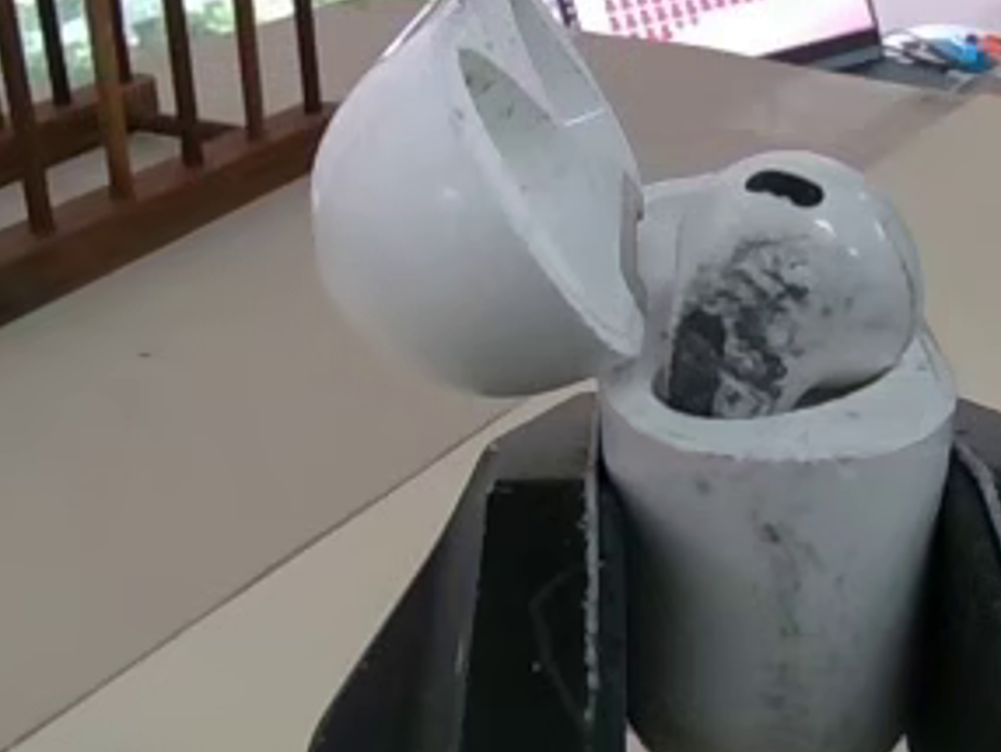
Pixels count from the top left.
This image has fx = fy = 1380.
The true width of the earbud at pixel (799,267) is 0.6 inches.
